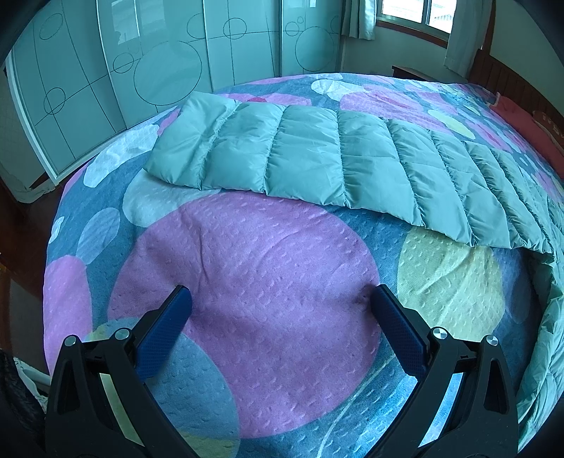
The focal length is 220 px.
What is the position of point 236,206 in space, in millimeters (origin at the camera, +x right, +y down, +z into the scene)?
(-29, -14, 135)

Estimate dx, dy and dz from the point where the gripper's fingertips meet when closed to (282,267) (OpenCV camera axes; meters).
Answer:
(0.000, -0.014, -0.020)

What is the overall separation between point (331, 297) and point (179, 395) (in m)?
0.090

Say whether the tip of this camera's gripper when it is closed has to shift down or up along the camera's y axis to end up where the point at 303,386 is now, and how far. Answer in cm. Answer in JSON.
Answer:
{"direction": "down", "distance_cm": 3.4}

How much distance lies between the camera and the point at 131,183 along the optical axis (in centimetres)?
15.1

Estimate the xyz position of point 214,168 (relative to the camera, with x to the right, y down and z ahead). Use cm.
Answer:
(-4.8, -4.1, 14.3)

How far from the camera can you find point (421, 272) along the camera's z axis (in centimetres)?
10.8

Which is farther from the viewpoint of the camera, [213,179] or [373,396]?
[213,179]

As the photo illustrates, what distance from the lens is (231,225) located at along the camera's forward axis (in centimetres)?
12.6

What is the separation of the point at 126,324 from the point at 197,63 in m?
1.644

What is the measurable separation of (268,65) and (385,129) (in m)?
1.797

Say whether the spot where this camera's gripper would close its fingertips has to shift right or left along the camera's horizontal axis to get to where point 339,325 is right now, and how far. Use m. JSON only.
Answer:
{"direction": "right", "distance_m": 0.027}

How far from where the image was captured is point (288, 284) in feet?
0.346

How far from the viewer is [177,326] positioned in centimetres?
8.4

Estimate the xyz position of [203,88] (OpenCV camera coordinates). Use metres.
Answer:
(-0.586, -1.030, 1.291)

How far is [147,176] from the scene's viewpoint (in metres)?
0.156

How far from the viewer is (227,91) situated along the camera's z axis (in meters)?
0.254

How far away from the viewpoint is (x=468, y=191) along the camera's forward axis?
13.1 centimetres

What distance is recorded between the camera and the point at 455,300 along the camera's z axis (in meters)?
0.096

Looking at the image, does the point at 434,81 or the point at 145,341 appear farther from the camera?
the point at 434,81

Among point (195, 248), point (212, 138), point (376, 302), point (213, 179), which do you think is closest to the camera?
point (376, 302)

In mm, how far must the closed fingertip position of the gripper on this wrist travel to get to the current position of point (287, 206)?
49

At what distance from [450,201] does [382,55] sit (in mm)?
2128

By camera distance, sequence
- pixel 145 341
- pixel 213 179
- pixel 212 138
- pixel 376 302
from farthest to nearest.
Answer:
pixel 212 138, pixel 213 179, pixel 376 302, pixel 145 341

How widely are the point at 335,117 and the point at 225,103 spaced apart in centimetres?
10.8

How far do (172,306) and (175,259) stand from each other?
36 millimetres

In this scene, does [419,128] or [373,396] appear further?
[419,128]
